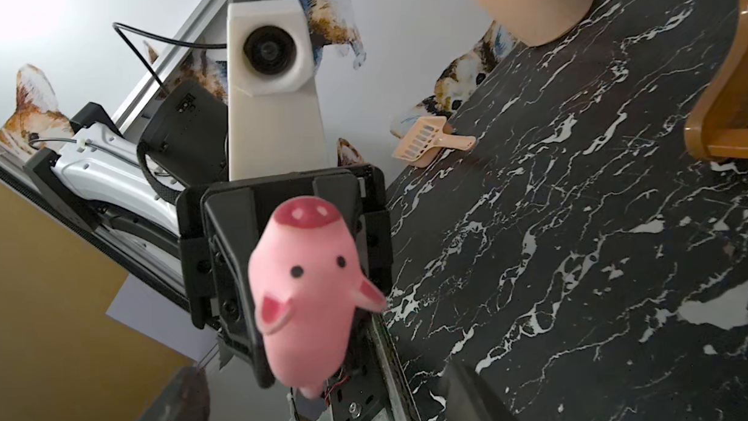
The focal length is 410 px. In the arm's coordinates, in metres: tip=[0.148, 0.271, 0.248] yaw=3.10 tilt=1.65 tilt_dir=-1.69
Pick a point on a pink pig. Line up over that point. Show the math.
Pink pig: pixel (304, 356)
Going straight down, the gripper lands at: (328, 385)
Error right in the image ~ 0.004 m
Error up in the image ~ -0.001 m
Image right, in the arm's axes = (cos(yaw), sin(yaw)) = (cos(3.10), sin(3.10)) = (-0.999, 0.042)
Image up, in the arm's axes = (-sin(yaw), cos(yaw)) = (-0.042, -0.999)
Move = error right * image right + error up * image up = 0.004 * (-0.999, 0.042) + (-0.001) * (-0.042, -0.999) = (-0.004, 0.001) m
Goal = tip + move = (0.148, 0.271) + (-0.004, 0.001) = (0.144, 0.272) m
Length of the move = sqrt((-0.004)**2 + 0.001**2) = 0.004 m
Lined up already (within 0.02 m)? 0.004 < 0.02, so yes
